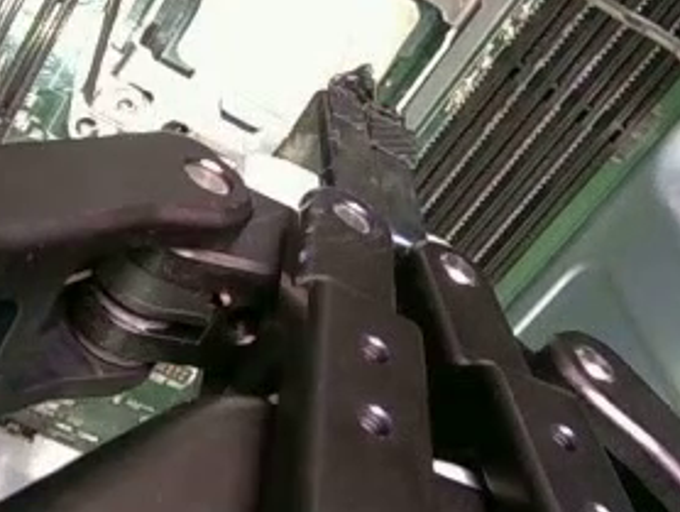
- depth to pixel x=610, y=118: 0.230 meters.
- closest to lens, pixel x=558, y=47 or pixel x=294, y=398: Pixel x=294, y=398.
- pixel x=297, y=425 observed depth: 0.081 meters.
